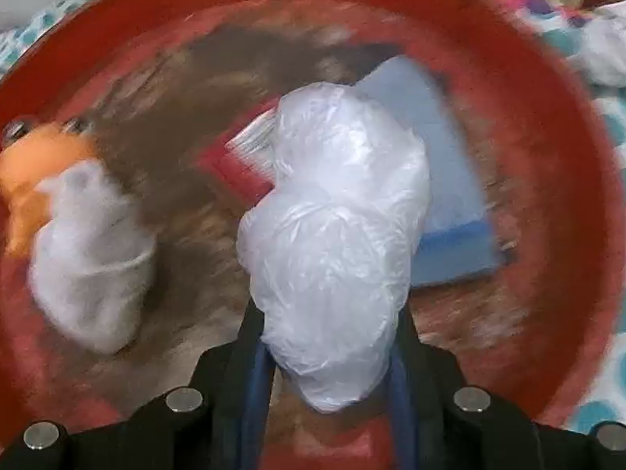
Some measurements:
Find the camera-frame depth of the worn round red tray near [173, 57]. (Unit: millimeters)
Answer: 284 mm
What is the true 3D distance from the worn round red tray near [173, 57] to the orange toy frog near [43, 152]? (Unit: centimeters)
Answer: 12.0 cm
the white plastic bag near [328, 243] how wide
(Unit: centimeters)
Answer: 4.0 cm
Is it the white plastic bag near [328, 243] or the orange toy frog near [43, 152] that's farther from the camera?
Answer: the orange toy frog
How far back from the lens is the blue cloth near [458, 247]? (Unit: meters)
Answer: 0.177 m
